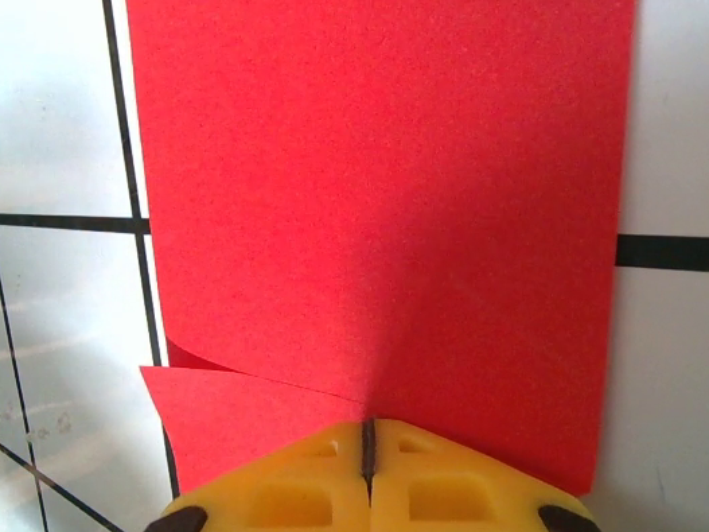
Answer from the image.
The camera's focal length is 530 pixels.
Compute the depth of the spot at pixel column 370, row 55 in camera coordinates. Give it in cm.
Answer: 7.9 cm
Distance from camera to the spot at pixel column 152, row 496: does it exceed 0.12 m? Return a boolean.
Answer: true
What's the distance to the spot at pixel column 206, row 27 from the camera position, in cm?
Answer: 9.8 cm
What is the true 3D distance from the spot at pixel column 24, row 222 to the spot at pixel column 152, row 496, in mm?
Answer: 95 mm
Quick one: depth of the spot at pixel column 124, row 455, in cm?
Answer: 15.9 cm
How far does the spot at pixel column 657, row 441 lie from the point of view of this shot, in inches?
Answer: 2.6 in
